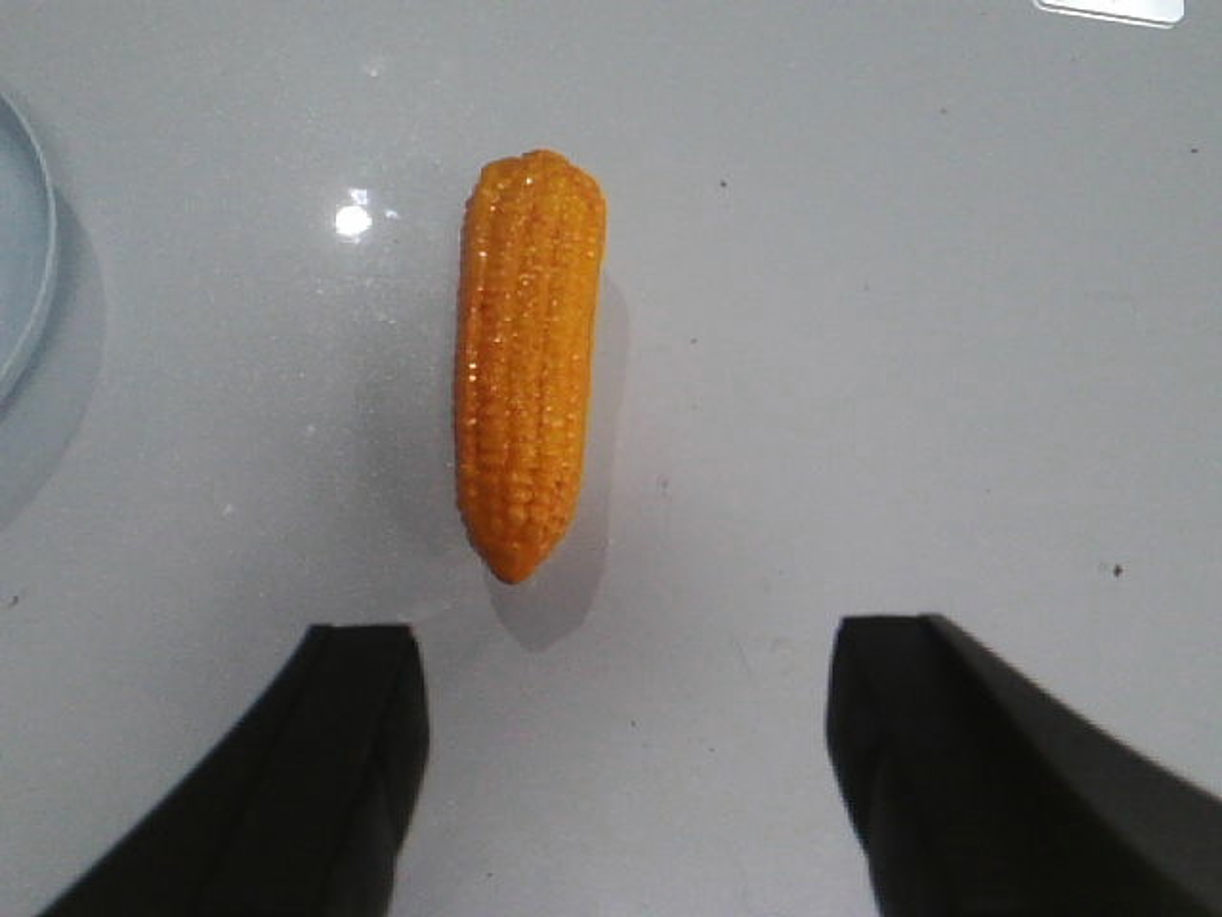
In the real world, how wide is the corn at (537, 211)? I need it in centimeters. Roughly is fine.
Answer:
About 4 cm.
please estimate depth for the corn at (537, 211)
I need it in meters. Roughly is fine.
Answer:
About 0.29 m.
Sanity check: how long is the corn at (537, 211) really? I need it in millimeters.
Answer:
About 135 mm.
